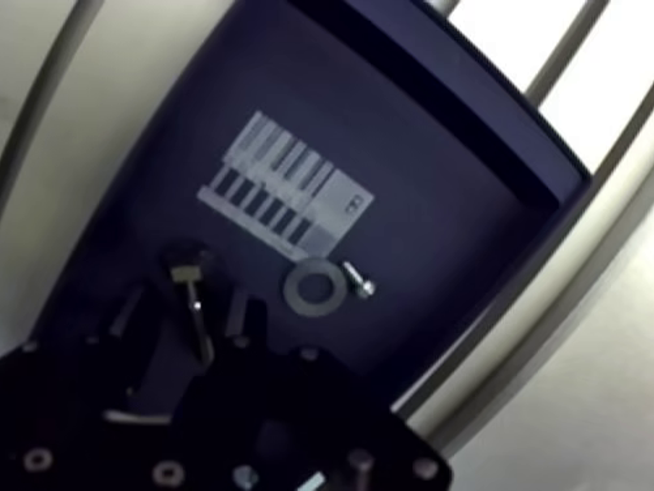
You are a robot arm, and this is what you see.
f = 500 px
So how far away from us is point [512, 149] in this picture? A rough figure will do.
The depth is 6 in.
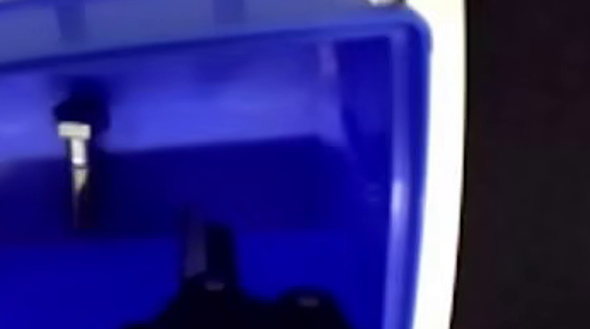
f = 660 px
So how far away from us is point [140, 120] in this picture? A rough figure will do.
The depth is 8 in.
